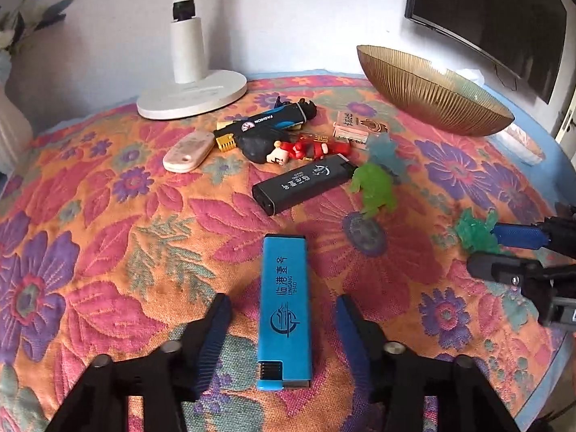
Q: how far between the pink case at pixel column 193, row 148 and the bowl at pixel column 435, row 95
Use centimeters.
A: approximately 26cm
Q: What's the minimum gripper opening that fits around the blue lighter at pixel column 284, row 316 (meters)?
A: approximately 0.02m
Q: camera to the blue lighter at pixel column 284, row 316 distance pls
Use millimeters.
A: approximately 111mm
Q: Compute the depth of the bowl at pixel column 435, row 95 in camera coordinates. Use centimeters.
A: approximately 20cm
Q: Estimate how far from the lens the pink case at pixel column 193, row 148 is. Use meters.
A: approximately 0.19m
